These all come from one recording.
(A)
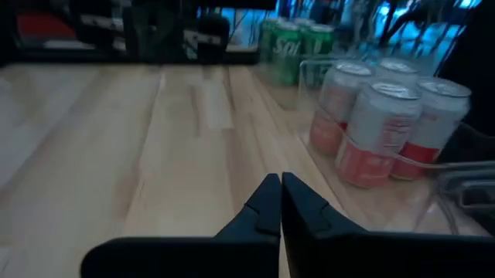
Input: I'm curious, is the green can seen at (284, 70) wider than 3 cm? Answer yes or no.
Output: yes
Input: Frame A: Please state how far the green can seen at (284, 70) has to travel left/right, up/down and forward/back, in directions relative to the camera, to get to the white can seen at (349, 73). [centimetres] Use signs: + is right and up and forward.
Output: [5, -7, -24]
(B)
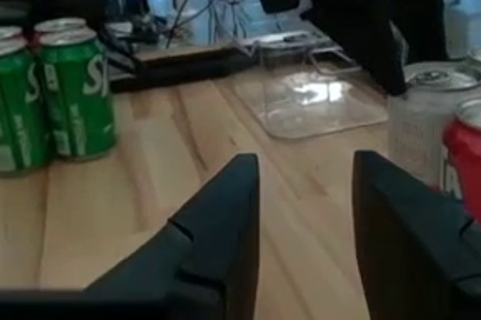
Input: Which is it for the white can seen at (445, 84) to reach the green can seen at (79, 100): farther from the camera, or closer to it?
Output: farther
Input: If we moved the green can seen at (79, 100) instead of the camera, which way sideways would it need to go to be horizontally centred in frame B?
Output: right
